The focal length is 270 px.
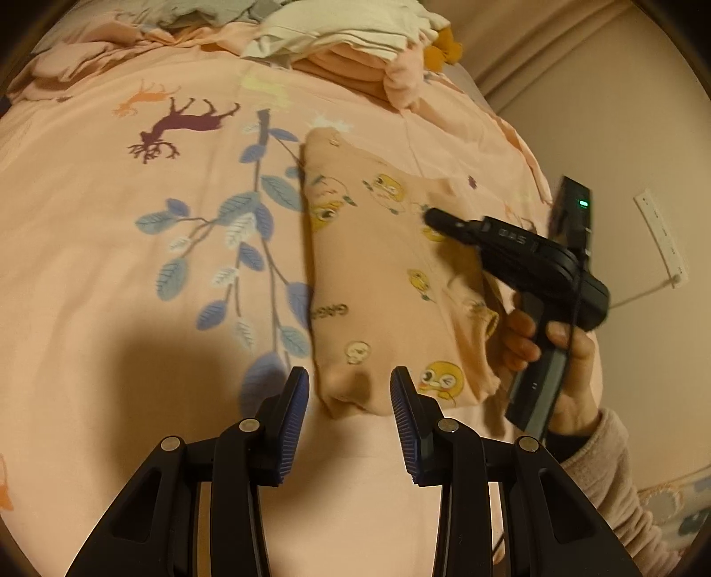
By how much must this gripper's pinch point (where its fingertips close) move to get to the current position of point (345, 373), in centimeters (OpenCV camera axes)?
(-0.5, 0.3, 1.6)

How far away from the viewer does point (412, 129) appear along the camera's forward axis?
14.38 inches

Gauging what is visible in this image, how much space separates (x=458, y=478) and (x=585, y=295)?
17.5 centimetres

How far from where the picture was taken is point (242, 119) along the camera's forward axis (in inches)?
8.28

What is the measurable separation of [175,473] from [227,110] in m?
0.300

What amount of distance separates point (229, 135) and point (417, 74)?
312 millimetres

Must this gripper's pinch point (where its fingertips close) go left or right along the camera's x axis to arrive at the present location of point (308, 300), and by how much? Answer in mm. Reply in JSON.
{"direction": "left", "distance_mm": 29}

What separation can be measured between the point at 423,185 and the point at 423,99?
29.0cm

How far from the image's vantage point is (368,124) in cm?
31.6

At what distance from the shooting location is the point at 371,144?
11.69 inches

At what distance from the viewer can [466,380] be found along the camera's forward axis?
16.7cm

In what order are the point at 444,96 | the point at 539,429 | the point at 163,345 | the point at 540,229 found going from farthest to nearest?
the point at 540,229, the point at 444,96, the point at 539,429, the point at 163,345

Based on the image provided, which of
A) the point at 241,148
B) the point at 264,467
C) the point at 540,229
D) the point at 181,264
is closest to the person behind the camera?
the point at 264,467

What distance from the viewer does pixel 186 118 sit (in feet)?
0.586

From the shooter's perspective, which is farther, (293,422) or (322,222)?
(322,222)

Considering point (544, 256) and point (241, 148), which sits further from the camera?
point (241, 148)

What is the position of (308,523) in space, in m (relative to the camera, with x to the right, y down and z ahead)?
(-0.025, 0.119, 0.113)

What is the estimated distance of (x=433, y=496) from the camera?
15.4 cm

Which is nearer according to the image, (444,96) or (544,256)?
(544,256)

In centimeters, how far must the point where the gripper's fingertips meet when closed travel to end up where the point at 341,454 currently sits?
5.2

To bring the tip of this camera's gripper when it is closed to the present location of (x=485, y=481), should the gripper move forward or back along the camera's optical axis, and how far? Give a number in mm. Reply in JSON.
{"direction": "back", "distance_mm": 78}

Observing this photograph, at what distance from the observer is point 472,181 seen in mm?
397

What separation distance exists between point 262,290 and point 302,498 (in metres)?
0.122

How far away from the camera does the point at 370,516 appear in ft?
0.429

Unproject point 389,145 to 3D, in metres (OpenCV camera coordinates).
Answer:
(0.046, -0.213, 0.318)

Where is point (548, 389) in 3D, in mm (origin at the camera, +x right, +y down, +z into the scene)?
(149, 65, 166)

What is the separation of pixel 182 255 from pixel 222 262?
27 millimetres
